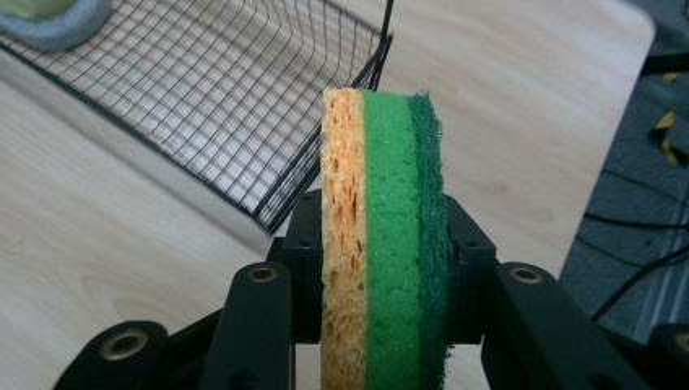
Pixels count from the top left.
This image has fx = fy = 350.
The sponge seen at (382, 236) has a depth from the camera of 0.072 metres.
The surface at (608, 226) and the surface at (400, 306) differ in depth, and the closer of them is the surface at (400, 306).
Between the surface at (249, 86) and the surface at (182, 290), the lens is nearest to the surface at (182, 290).
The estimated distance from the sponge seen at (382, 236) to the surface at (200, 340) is 0.040 metres.
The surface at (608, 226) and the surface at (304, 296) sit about 1.124 metres from each other.
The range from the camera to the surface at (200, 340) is 0.066 metres.
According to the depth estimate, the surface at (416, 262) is 0.071 metres from the camera.
